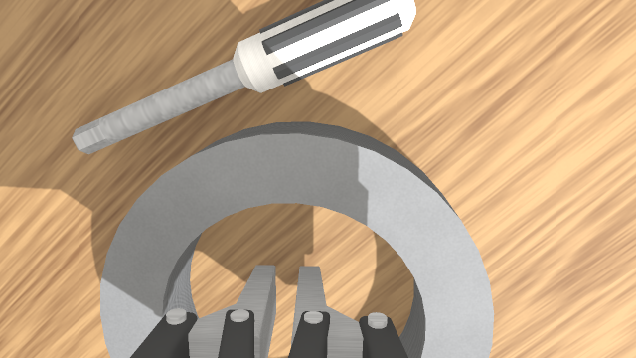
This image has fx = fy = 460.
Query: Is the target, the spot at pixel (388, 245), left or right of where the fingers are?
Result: Right.
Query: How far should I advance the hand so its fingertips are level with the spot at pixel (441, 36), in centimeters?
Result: 1 centimeter.
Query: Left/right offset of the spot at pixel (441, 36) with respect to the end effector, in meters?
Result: Right 0.04 meters.
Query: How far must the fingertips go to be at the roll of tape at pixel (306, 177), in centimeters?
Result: 4 centimeters.
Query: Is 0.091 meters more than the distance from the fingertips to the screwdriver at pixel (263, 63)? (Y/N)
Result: Y.
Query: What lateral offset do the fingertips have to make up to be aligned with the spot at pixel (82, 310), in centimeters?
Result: Left 7 centimeters.
